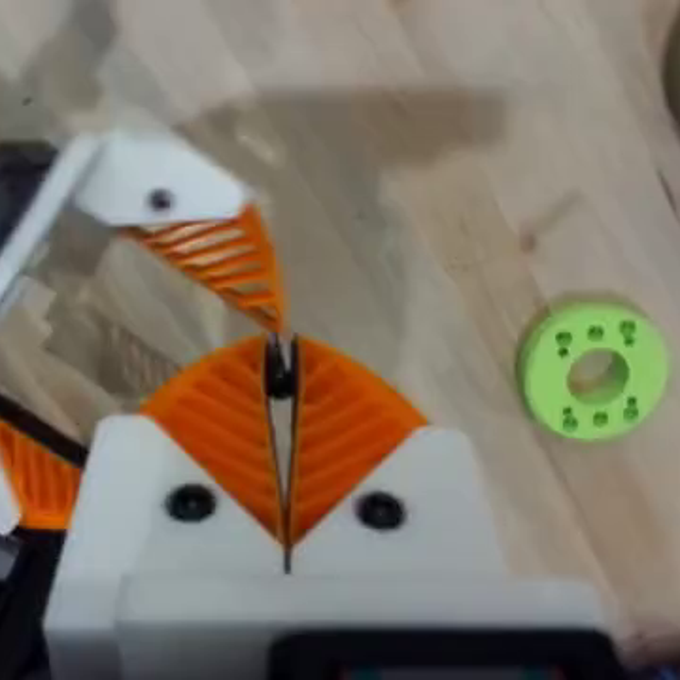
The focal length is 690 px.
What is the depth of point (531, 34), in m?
0.39
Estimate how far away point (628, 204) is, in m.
0.42
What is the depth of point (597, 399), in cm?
43.7
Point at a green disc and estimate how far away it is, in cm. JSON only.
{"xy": [594, 352], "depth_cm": 44.3}
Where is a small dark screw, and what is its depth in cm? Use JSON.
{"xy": [191, 499], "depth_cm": 14.2}
